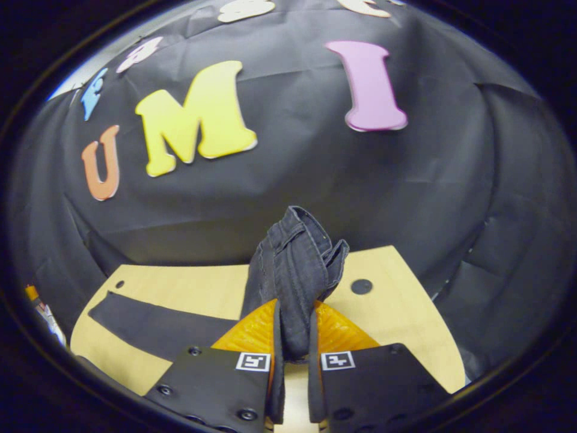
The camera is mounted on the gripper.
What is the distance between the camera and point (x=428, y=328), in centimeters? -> Looks like 24.4 cm.
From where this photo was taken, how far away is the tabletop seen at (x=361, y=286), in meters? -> Depth: 0.420 m.
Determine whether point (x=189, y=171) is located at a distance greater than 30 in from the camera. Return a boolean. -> False
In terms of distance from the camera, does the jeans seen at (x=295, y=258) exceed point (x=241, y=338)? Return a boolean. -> True
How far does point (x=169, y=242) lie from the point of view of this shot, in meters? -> Looks like 0.579 m.
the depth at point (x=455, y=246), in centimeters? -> 51.7 cm from the camera.
